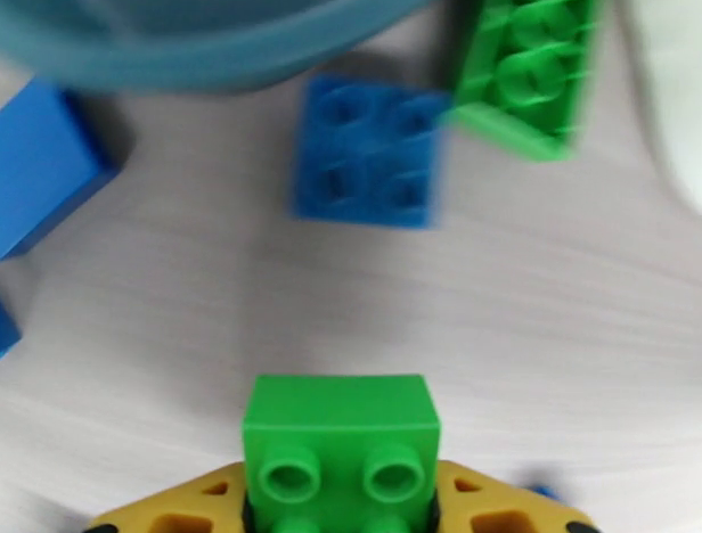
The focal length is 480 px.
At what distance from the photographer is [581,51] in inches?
4.19

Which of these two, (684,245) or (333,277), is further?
(684,245)

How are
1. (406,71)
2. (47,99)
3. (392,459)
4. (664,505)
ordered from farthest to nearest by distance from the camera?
(664,505) → (406,71) → (47,99) → (392,459)

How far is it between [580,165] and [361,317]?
0.083 metres

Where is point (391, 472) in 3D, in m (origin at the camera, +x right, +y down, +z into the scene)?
(0.007, 0.032, 0.070)

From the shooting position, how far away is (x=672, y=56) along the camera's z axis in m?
0.109

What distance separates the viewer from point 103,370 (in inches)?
4.51

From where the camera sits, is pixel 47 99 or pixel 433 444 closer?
pixel 433 444

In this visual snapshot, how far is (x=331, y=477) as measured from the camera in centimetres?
6.8

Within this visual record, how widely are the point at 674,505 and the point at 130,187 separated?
269 millimetres

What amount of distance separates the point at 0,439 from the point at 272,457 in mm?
110

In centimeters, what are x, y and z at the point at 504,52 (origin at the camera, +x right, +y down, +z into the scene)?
(3.9, -5.3, 10.7)

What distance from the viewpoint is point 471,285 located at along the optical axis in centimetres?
13.2

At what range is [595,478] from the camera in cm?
15.4

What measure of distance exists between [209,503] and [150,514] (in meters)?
0.010

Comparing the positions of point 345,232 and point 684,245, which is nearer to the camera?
point 345,232

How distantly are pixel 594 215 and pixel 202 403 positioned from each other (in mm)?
130

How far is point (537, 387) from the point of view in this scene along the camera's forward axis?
0.462ft

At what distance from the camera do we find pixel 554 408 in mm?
144

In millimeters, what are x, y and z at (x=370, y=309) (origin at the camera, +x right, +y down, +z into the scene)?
(5, 11, 127)

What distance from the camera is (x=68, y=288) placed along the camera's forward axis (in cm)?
11.0

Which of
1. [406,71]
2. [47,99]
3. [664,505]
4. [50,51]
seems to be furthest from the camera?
[664,505]
